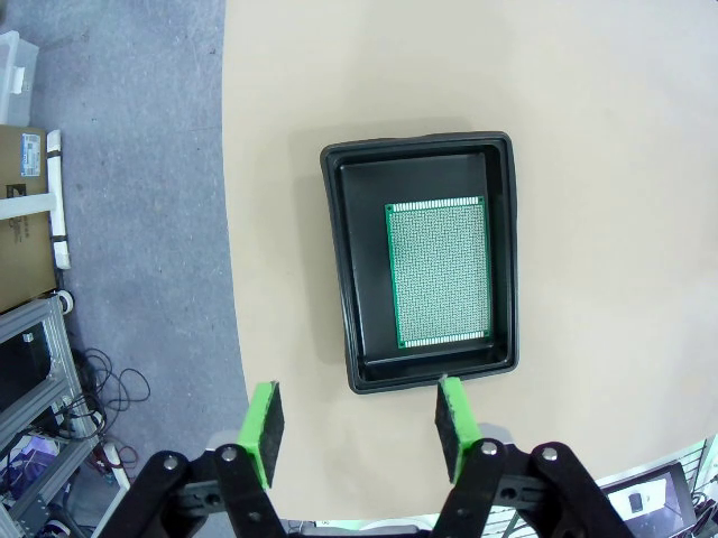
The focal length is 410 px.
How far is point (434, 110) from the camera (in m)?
0.29
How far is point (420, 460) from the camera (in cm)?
36.6
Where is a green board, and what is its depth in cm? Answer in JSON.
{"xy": [438, 235], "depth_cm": 31.2}
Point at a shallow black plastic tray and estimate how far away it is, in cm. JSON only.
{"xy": [370, 174], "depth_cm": 29.8}
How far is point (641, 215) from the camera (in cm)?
31.6
